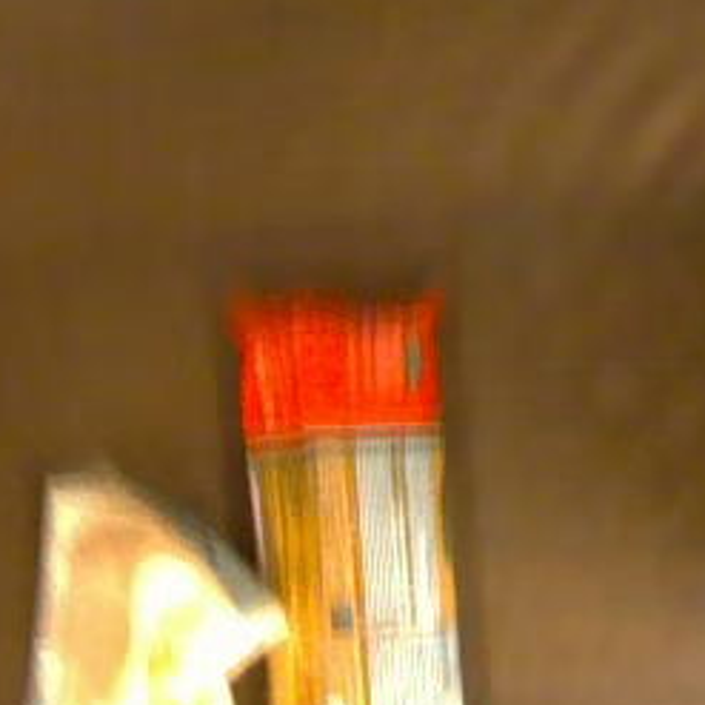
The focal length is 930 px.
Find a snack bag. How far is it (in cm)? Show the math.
Pixel: (338, 355)
Endpoints: (274, 650), (454, 639)
Apparent size = sqrt((454 - 274)**2 + (650 - 639)**2) = 180 px
Actual size ~ 7.8 cm
Distance = focal length * actual size / apparent size = 930 * 7.8 / 180 = 40.3 cm
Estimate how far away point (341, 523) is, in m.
0.397
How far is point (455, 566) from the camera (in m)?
0.423
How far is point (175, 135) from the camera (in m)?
0.454
